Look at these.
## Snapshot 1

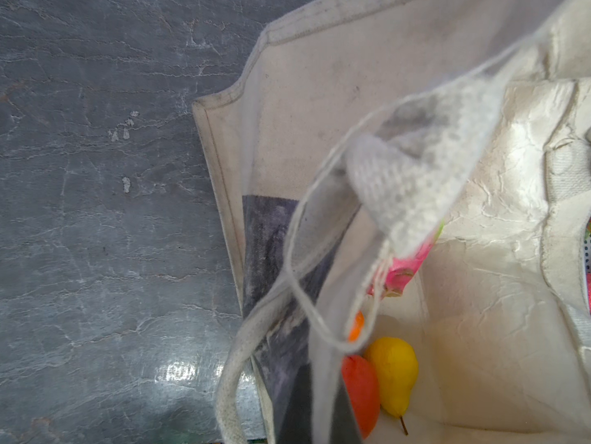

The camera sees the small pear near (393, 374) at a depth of 269mm.
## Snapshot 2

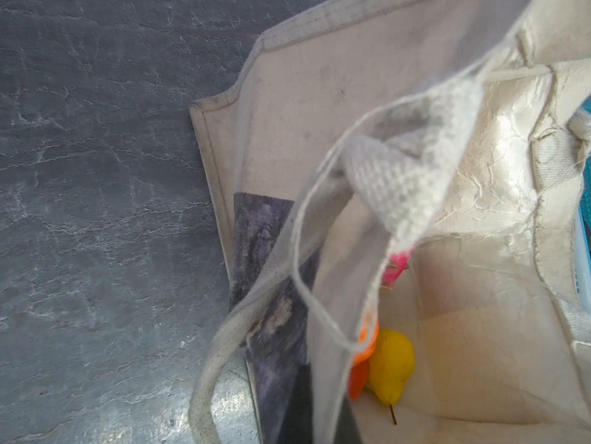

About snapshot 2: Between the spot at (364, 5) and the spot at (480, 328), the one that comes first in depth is the spot at (364, 5).
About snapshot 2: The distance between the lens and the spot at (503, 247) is 262mm.
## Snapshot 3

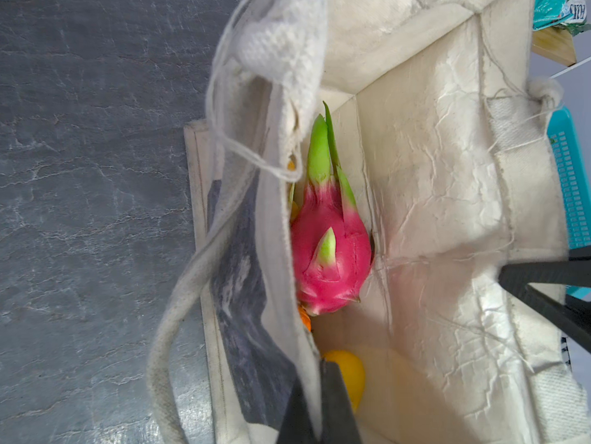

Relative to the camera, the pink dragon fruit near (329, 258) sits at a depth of 245mm.
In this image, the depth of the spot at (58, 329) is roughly 283mm.
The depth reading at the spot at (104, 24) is 334mm.
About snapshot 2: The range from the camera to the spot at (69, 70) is 263mm.
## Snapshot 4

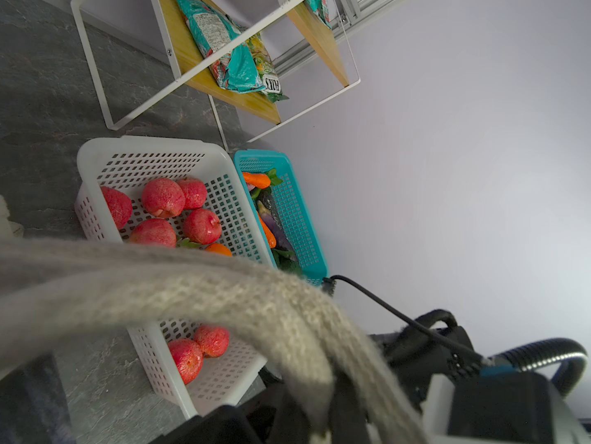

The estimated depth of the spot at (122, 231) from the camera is 425mm.
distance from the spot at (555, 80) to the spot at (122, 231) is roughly 868mm
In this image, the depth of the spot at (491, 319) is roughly 649mm.
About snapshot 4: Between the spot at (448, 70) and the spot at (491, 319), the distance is 568mm.
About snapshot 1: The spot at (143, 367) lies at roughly 278mm from the camera.
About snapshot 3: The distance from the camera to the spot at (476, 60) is 174mm.
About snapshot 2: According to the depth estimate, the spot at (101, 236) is 259mm from the camera.
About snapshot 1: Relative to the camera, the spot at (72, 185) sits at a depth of 278mm.
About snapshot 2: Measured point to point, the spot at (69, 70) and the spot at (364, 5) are 284mm apart.
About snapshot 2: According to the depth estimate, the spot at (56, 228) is 247mm from the camera.
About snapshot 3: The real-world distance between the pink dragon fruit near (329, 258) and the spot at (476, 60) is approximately 171mm.
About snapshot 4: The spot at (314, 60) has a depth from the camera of 763mm.
